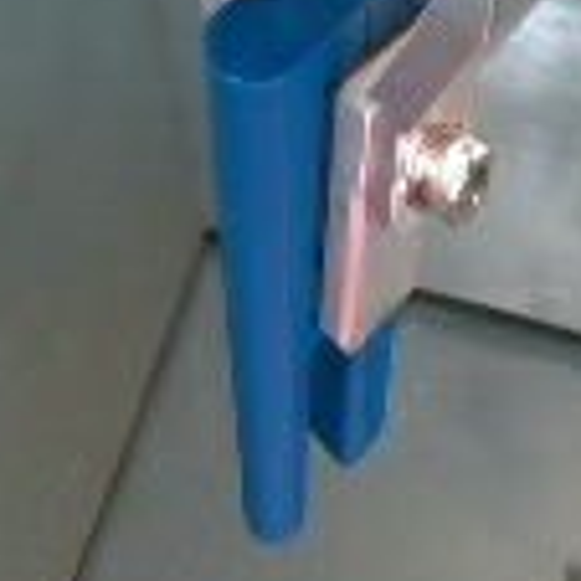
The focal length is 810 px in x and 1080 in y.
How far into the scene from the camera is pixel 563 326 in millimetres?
421

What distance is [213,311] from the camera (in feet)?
1.436

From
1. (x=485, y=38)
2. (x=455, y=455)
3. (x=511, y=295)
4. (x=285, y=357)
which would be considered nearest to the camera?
(x=485, y=38)

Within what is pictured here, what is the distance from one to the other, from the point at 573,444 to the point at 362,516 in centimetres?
11.0

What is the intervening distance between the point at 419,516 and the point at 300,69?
28.4cm

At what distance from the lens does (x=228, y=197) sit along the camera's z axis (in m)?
0.130

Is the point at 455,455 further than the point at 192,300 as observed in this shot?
No

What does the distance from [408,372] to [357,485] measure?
59 mm

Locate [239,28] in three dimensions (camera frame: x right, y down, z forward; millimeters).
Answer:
(-8, -28, 122)

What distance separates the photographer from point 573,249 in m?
0.418

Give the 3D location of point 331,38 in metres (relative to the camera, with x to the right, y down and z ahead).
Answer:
(0.006, -0.026, 0.118)

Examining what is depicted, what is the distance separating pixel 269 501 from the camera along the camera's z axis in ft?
0.578

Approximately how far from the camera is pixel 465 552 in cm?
36.4

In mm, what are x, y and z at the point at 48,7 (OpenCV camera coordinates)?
(-118, -103, 404)

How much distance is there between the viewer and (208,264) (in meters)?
0.456

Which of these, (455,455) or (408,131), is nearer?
(408,131)

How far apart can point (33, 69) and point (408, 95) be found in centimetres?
31.4

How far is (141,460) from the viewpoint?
15.29 inches

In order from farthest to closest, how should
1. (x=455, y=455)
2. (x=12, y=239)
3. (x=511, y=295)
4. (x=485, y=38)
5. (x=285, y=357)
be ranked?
(x=511, y=295)
(x=455, y=455)
(x=12, y=239)
(x=285, y=357)
(x=485, y=38)

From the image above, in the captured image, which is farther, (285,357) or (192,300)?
(192,300)

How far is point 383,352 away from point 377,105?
65 millimetres

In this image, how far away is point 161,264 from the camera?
1.398ft

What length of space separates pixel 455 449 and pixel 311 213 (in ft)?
0.923
